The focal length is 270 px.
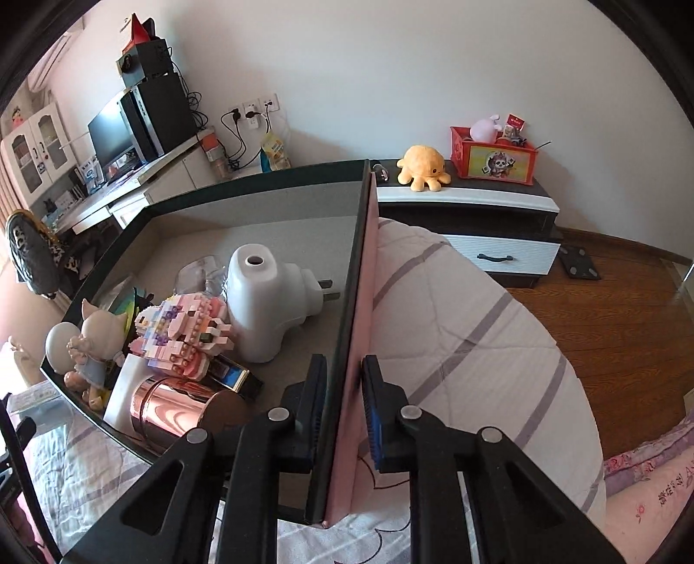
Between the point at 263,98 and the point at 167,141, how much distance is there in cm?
46.0

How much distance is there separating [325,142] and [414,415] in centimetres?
122.4

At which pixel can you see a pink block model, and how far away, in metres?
(181, 334), 0.124 metres

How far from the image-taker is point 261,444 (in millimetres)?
63

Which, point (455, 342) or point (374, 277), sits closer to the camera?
point (455, 342)

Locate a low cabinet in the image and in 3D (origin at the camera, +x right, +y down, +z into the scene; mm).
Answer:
(477, 208), at (466, -304, 801)

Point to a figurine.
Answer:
[93,342]

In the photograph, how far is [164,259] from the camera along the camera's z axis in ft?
0.850

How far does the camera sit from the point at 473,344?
140mm

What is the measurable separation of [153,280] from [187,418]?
0.688 feet

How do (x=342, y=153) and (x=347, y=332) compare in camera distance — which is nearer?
(x=347, y=332)

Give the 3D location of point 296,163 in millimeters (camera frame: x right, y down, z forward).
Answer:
(-214, -638, 1149)

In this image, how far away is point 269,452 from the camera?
61 millimetres

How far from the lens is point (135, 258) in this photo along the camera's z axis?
0.246 m

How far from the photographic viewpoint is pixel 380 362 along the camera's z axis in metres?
0.146

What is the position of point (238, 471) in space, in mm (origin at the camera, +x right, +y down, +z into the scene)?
(-26, 43, 53)

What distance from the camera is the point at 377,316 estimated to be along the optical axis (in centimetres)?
16.6

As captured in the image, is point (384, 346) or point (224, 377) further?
point (384, 346)

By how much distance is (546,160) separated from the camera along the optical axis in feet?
2.823

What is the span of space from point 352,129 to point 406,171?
13.96 inches

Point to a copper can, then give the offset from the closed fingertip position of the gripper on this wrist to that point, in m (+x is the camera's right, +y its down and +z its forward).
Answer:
[173,411], offset (-0.077, 0.015, -0.034)
